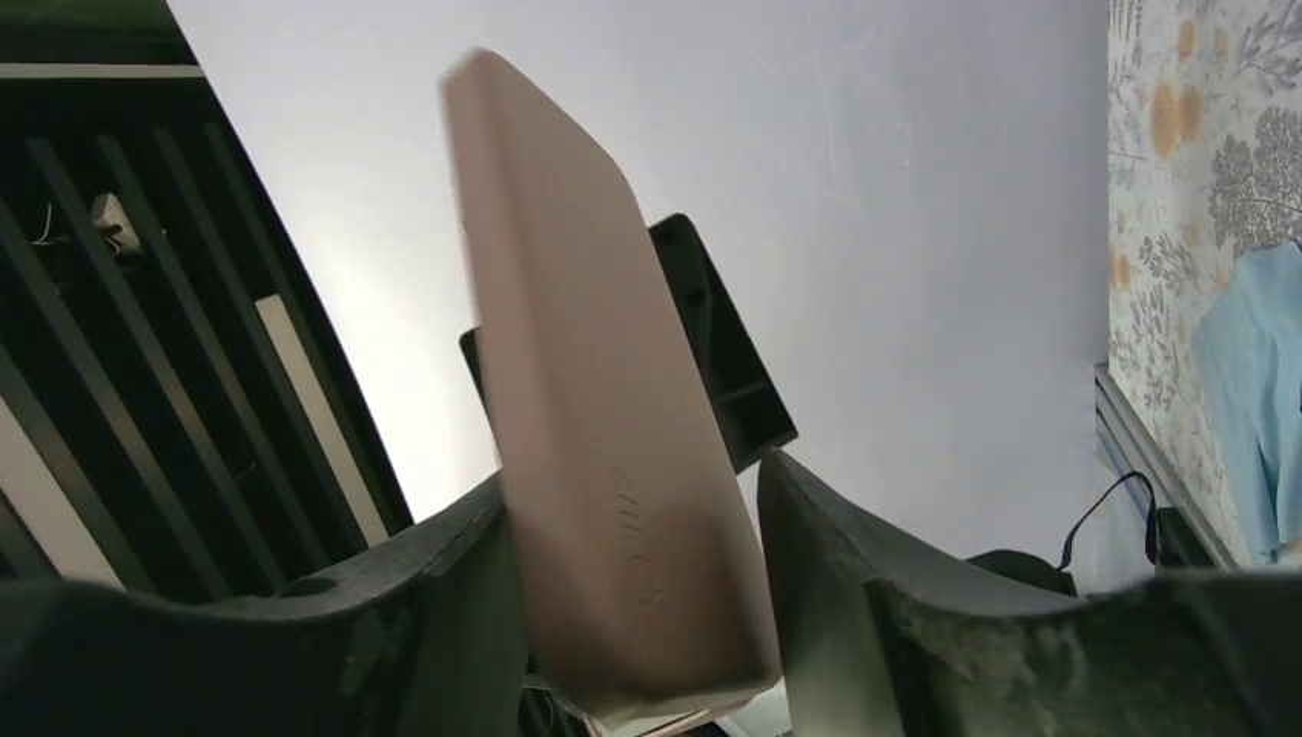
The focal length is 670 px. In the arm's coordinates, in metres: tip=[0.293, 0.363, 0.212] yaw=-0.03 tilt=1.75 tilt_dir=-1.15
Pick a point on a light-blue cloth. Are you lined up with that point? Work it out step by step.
Light-blue cloth: at (1250, 329)
Spot straight below the gripper: (684, 456)
Gap right in the picture ≈ 0.254 m
Gap up in the picture ≈ -0.072 m, after correcting for the viewing angle (in raw pixels, the point is above the landing spot)
Picture right, in the arm's axes = (cos(yaw), sin(yaw)) = (cos(-0.03), sin(-0.03)) = (1.000, -0.030)
Picture up, in the arm's axes = (-sin(yaw), cos(yaw)) = (0.030, 1.000)
Move = gap right × picture right + gap up × picture up = 0.254 × (1.000, -0.030) + (-0.072) × (0.030, 1.000) = (0.252, -0.080) m
Target = tip + move = (0.293, 0.363) + (0.252, -0.080) = (0.545, 0.283) m
Length of the move = √(0.252² + (-0.080)²) = 0.264 m
Lined up (within 0.02 m)? 0.264 ≥ 0.02, so no
